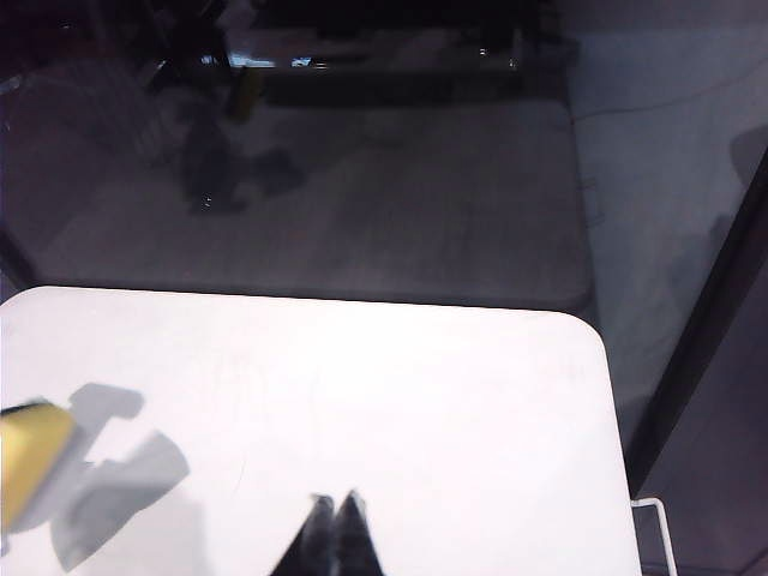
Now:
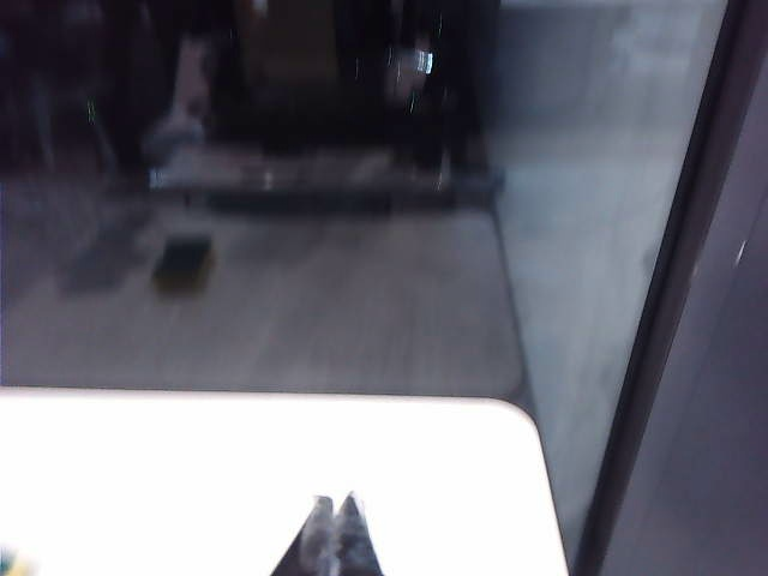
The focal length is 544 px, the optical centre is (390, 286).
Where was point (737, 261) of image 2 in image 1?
out of view
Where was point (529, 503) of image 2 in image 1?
[591, 416]
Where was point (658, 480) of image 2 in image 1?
[725, 394]
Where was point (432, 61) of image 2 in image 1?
out of view
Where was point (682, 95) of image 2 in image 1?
out of view
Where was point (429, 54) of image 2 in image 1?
out of view
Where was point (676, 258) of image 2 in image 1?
out of view
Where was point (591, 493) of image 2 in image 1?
[651, 399]
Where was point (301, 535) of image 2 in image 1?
on the gripper
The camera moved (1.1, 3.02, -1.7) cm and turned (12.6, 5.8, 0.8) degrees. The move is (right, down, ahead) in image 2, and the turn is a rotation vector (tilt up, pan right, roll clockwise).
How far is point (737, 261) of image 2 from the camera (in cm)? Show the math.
Same point in image 1: out of view, so can't triangulate
Estimated depth ~ 47.2 cm
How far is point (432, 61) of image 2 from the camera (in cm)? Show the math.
Same point in image 1: out of view, so can't triangulate
Estimated depth ~ 43.4 cm
